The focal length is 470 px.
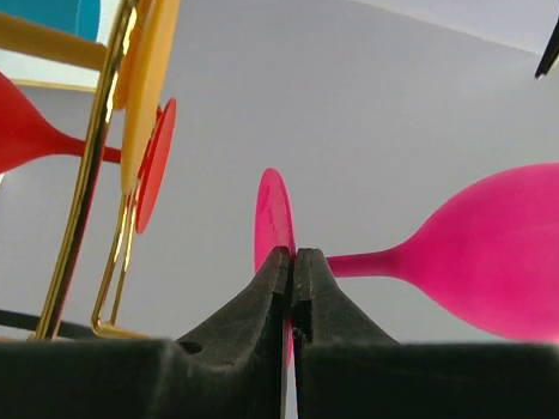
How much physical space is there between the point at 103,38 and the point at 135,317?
0.41m

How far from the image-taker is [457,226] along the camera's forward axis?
6.99 inches

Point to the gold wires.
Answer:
(84, 212)

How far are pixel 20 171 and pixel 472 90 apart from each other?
0.77 meters

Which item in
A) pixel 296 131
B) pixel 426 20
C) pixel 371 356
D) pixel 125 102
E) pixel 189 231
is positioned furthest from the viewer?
pixel 426 20

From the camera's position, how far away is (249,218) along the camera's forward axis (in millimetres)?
755

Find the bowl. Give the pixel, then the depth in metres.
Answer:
[553,251], 0.165 metres

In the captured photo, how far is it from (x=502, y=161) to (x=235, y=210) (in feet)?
1.65

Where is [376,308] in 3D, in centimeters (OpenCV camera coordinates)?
(15.8, 16.0, 76.4)

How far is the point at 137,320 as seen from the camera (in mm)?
703

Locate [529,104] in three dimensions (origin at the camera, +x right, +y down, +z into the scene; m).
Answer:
(0.488, -0.204, 0.873)

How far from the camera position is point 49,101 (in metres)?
0.72

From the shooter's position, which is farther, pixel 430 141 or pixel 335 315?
pixel 430 141

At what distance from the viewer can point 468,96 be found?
0.85 metres

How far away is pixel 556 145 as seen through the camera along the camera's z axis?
87.1cm

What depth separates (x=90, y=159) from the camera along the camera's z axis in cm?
11.5

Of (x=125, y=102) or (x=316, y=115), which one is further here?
(x=316, y=115)

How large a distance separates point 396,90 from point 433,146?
12.2cm

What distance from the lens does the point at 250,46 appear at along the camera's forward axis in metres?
0.80
